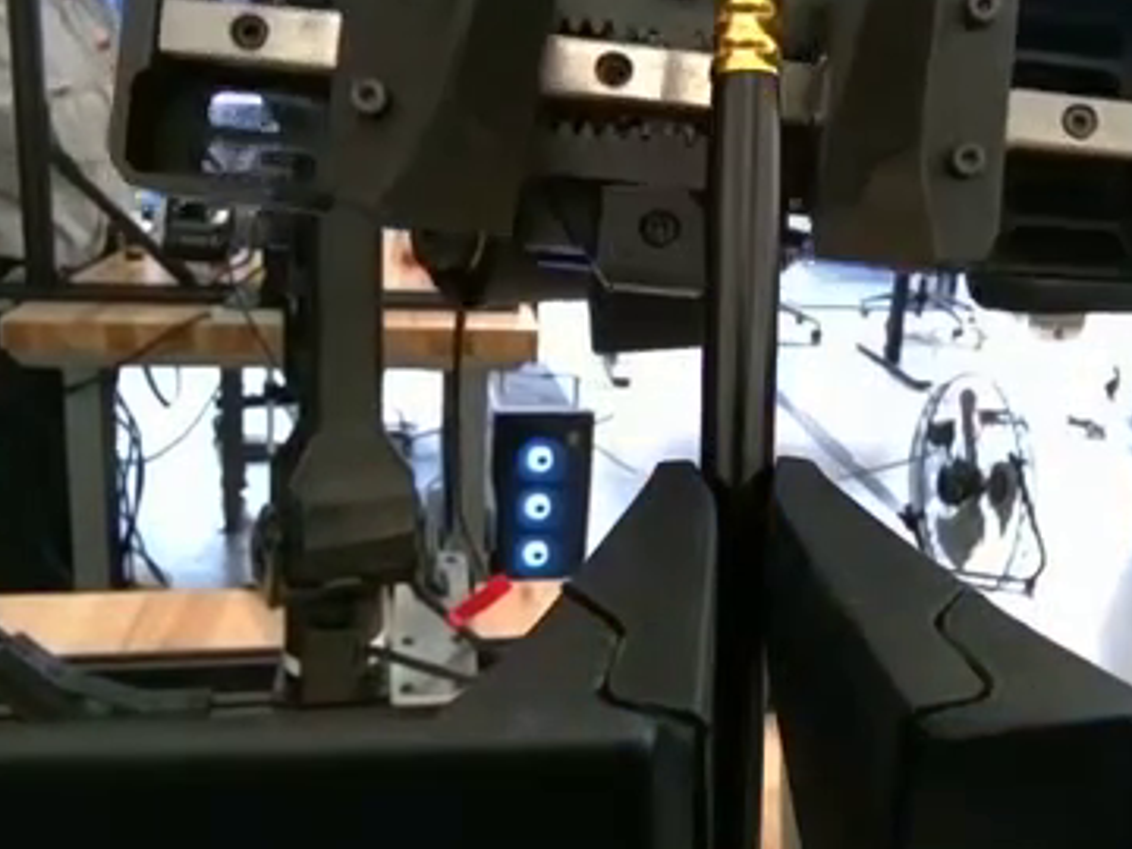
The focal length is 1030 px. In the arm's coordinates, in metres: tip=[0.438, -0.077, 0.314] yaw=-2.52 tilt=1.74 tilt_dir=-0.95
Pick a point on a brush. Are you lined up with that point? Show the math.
Brush: pixel (740, 256)
Where the gripper would land, going straight down: (754, 515)
Gap right in the image: about -0.003 m
Gap up in the image: about 0.000 m
Image right, in the arm's axes = (cos(yaw), sin(yaw)) = (cos(-2.52), sin(-2.52)) = (-0.813, -0.582)
Image up, in the arm's axes = (-sin(yaw), cos(yaw)) = (0.582, -0.813)
Move = gap right * image right + gap up * image up = -0.003 * (-0.813, -0.582) + 0.000 * (0.582, -0.813) = (0.002, 0.002) m
Target = tip + move = (0.438, -0.077) + (0.002, 0.002) = (0.440, -0.075) m
Distance to move = sqrt(0.002^2 + 0.002^2) = 0.003 m
Lined up (within 0.02 m)? 0.003 < 0.02, so yes
